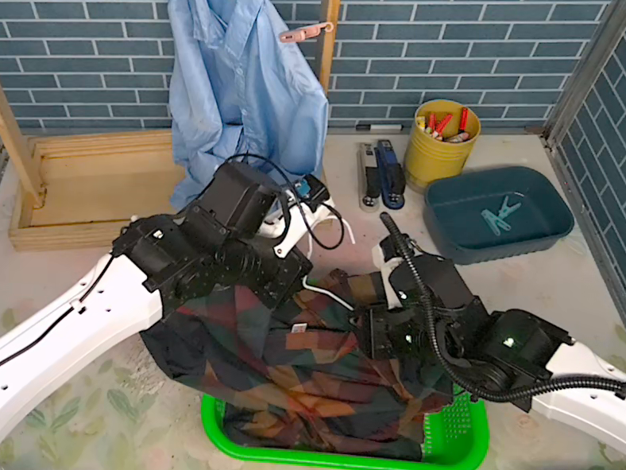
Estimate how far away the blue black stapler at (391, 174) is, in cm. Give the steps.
Edge pixels: (385, 139), (397, 209)
Physical span ≈ 14.6 cm
Apparent span = √((397 − 385)² + (209 − 139)²) = 71 px
Focal length ≈ 580 px
Distance = focal length × physical span / apparent span = 580 × 14.6 / 71 = 119.3 cm
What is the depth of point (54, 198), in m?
1.118
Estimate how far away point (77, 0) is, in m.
1.032
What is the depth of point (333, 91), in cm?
119.0
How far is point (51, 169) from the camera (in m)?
1.163
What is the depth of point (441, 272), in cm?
58.0
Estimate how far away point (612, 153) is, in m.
1.086
